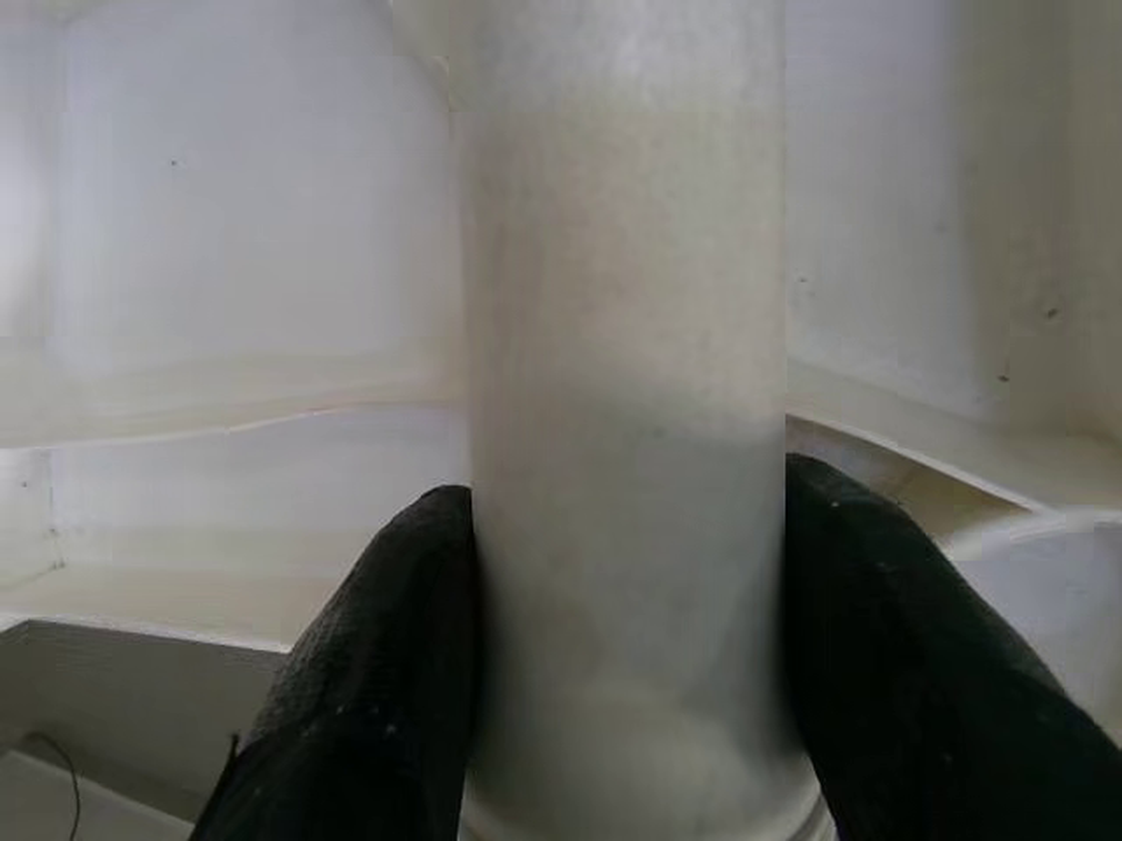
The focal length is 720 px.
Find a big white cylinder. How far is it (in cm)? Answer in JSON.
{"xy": [621, 123], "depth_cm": 7.0}
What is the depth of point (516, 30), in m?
0.071
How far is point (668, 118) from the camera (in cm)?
7.0
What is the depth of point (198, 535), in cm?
19.9
